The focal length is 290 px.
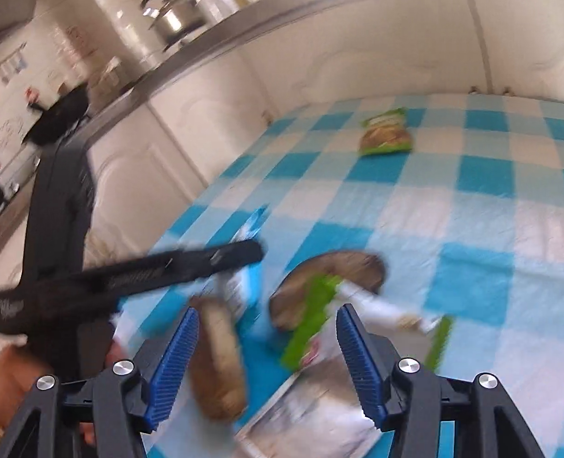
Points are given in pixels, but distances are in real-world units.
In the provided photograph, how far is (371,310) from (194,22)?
96.9 cm

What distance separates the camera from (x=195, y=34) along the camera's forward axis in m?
0.706

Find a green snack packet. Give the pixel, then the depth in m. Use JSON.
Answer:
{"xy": [386, 133], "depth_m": 0.285}

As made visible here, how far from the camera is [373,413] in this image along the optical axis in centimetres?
6.6

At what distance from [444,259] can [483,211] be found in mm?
57

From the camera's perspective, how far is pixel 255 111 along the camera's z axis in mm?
570

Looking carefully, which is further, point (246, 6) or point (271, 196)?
point (246, 6)

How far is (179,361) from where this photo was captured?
8.9 cm

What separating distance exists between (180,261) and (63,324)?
77 millimetres

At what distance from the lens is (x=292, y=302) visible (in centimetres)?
17.2

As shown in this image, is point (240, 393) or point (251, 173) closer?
point (240, 393)

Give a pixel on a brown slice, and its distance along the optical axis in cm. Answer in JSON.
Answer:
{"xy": [218, 362], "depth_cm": 12.4}

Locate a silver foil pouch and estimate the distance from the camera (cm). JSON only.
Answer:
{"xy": [310, 432], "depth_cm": 11.7}

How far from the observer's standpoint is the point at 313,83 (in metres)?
0.448

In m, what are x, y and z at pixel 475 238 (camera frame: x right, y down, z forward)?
(0.135, 0.005, 0.166)

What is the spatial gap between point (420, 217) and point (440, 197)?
2.9 cm

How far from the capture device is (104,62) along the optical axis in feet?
3.179

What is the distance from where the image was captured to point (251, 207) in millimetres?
312

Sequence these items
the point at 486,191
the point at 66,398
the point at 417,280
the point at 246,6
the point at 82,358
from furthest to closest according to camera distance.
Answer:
the point at 246,6
the point at 486,191
the point at 417,280
the point at 82,358
the point at 66,398

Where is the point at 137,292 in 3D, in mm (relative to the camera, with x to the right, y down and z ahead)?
(-67, 29, 119)
